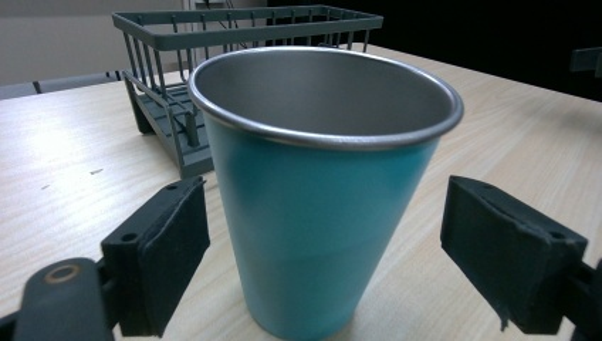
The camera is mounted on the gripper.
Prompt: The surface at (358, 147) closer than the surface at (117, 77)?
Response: yep

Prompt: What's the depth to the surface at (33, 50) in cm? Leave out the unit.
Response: 122.7

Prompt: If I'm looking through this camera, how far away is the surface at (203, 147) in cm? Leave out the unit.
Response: 24.6

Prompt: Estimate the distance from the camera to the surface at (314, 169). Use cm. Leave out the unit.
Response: 7.4

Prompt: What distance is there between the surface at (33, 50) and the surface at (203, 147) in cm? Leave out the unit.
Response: 147.3

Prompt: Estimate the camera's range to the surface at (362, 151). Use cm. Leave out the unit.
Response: 6.8

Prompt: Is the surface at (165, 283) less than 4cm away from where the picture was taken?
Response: nope

